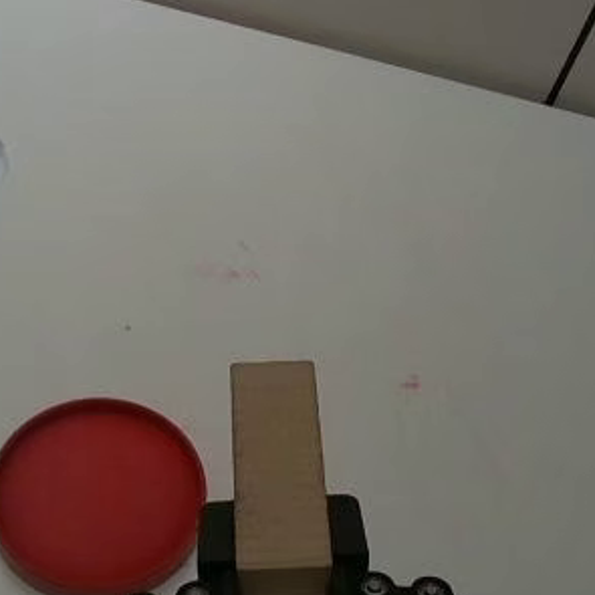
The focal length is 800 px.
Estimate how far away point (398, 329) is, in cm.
31.5
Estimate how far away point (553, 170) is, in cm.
38.8
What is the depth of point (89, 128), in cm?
35.5
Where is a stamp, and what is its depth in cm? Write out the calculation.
Pixel: (279, 481)
Endpoints: (234, 491), (326, 484)
Apparent size = sqrt((326 - 234)^2 + (491 - 484)^2) = 92 px
Actual size: about 1.9 cm
Distance from the camera = focal length * actual size / apparent size = 800 * 1.9 / 92 = 16.5 cm
